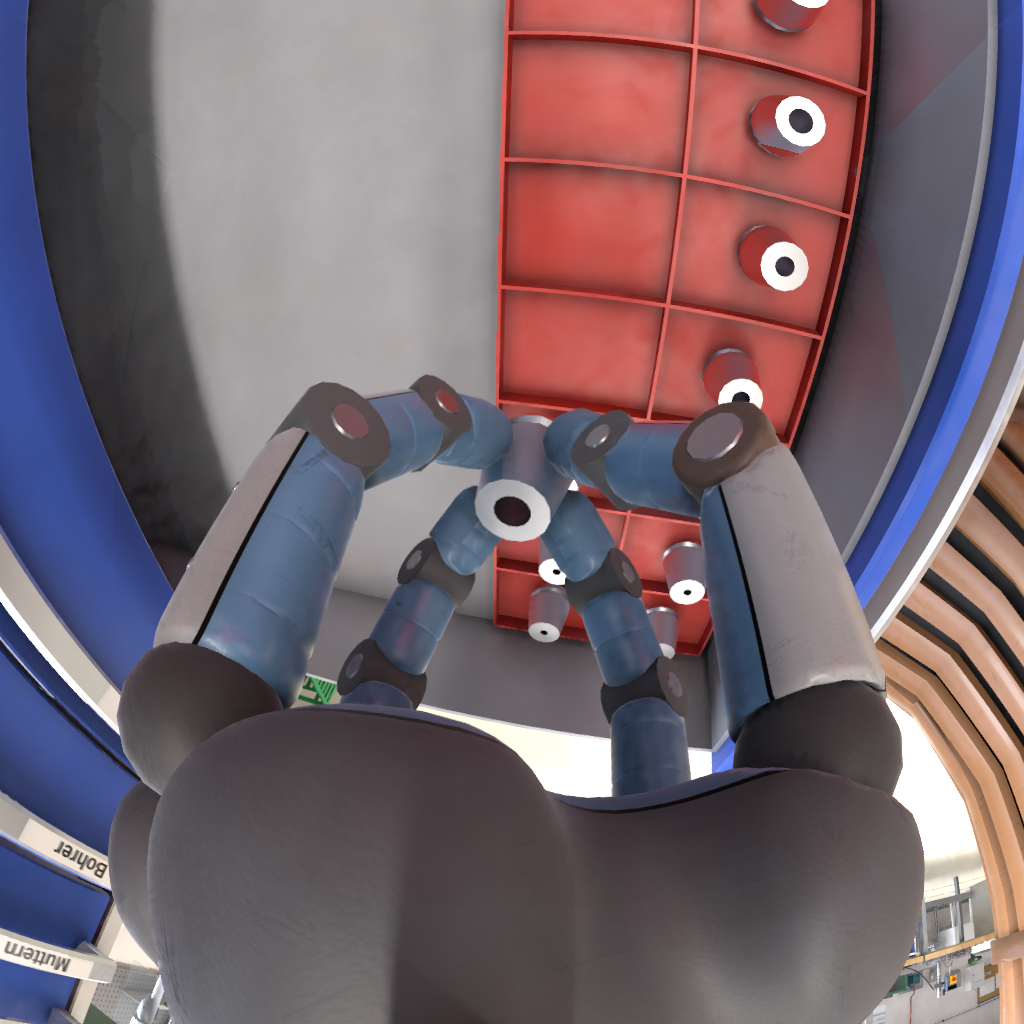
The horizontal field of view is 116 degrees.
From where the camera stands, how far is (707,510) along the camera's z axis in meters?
0.083

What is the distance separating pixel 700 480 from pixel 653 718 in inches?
3.11

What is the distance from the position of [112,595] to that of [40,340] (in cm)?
16.7

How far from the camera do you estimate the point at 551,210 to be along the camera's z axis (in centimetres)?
23.2

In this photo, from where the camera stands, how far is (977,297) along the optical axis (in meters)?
0.115

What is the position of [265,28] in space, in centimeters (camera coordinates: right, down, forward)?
(-14.5, -28.5, 17.4)

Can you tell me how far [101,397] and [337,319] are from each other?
0.307m

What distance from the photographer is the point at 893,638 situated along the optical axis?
1.623 feet

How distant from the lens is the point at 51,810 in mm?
183

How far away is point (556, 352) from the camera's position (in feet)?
0.927

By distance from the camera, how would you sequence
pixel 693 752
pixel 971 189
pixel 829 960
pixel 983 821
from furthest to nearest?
pixel 693 752, pixel 983 821, pixel 971 189, pixel 829 960

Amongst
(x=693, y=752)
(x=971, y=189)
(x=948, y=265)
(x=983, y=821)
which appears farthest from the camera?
(x=693, y=752)

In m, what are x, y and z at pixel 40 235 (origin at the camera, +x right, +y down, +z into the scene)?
(-0.246, -0.144, 0.152)

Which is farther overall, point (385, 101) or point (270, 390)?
point (270, 390)

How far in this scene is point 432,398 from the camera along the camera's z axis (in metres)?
0.127

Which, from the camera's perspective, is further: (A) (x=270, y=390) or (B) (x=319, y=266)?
(A) (x=270, y=390)

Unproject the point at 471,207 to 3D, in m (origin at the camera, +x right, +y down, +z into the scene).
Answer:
(-0.022, -0.164, 0.238)

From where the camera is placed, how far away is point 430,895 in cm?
2.4

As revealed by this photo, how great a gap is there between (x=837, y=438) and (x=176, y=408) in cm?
48.6

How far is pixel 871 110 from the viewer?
0.500 feet

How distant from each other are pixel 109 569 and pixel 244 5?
36.7cm

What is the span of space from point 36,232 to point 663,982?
341 mm

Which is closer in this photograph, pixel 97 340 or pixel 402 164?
pixel 402 164
